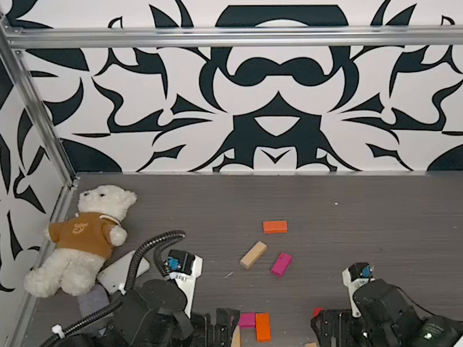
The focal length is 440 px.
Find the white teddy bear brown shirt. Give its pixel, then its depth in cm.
(81, 241), 99.7 cm
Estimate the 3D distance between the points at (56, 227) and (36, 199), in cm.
14.5
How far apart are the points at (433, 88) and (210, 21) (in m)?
0.563
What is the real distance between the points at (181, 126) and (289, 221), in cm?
38.1
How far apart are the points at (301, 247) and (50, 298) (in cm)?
58.9
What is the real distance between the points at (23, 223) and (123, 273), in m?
0.272
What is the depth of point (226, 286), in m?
1.021
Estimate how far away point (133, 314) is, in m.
0.477
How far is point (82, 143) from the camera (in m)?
1.187
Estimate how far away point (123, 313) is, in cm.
48.7
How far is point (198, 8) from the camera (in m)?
0.917
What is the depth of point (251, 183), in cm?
126.4
